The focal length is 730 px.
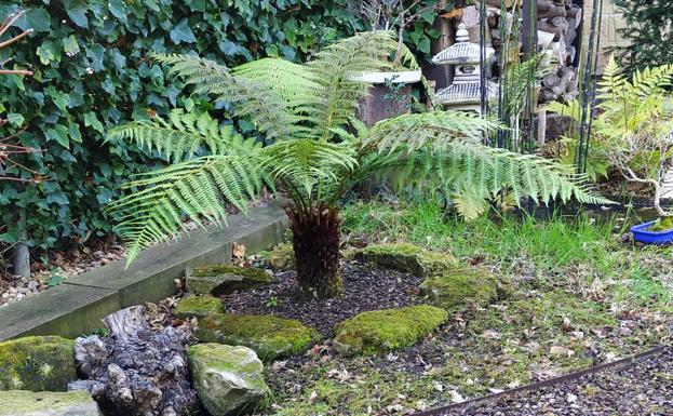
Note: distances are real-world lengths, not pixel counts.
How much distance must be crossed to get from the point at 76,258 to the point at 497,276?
191 centimetres

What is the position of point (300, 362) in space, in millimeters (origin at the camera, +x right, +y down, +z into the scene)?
(-120, 520, 2457)

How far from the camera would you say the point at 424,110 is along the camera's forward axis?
5.12 metres

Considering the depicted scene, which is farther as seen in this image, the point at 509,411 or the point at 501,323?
the point at 501,323

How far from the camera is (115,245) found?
11.7ft

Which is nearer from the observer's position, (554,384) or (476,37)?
(554,384)

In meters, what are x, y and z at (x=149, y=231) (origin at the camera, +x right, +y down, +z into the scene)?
(-0.59, 0.08, 2.32)

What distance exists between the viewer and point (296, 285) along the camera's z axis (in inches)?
120

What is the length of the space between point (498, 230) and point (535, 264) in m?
0.40

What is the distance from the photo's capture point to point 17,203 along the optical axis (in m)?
2.98

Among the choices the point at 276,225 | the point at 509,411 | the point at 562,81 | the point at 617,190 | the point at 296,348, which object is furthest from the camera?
the point at 562,81

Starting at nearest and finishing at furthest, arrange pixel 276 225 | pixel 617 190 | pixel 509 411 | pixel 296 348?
pixel 509 411 → pixel 296 348 → pixel 276 225 → pixel 617 190

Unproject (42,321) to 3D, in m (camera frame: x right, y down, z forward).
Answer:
(-1.04, 0.40, 2.59)

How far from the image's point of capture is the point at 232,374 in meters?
2.19

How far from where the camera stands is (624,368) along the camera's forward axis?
2377 millimetres

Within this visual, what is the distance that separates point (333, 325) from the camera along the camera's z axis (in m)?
2.68

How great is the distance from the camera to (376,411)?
2133 mm

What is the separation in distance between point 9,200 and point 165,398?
129cm

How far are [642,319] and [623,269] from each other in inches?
21.4

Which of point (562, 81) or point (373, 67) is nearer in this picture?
point (373, 67)

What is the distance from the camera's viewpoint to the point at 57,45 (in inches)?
118

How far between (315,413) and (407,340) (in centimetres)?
51

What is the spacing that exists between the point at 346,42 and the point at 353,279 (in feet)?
3.29
